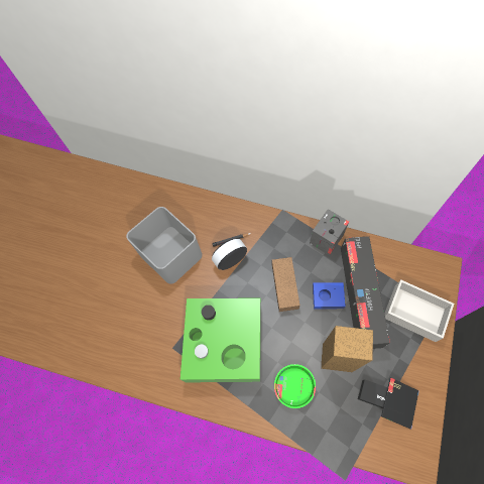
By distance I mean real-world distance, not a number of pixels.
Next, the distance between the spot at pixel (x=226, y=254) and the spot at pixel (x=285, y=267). 5.8 inches
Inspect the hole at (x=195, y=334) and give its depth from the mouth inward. 1.8 inches
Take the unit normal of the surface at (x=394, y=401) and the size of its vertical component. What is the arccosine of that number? 25°
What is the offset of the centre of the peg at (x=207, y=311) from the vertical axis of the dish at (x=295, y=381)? 9.5 inches
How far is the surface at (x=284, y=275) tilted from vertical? 90°
